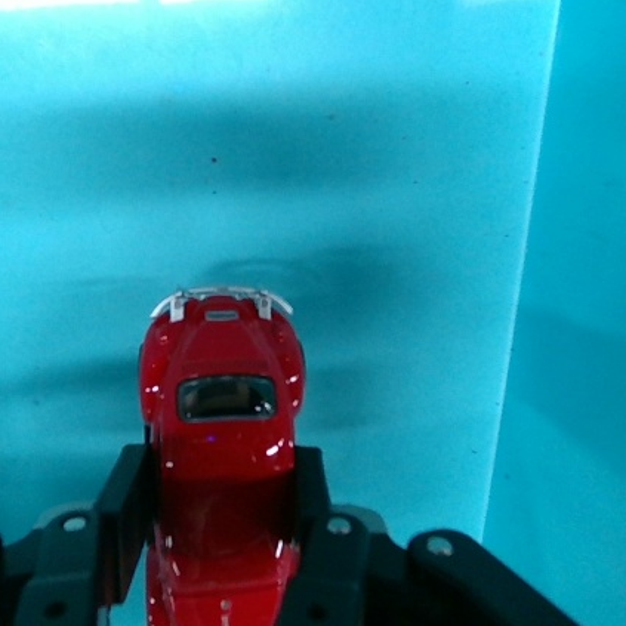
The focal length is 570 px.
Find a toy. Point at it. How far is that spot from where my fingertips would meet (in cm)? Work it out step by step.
Where the fingertips would meet: at (224, 481), depth ≈ 16.4 cm
Toy: at (221, 351), depth ≈ 15.4 cm
Forward = object depth - fingertip depth = 15.4 - 16.4 = -1.0 cm
Right of the fingertips ≈ 0.0 cm
Down from the fingertips ≈ -3.9 cm
Total distance = √(forward² + right² + down²) = √((-1.0)² + 0.0² + (-3.9)²) = 4.0 cm
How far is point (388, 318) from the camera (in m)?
0.209
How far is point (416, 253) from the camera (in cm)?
20.2
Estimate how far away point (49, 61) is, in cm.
17.0
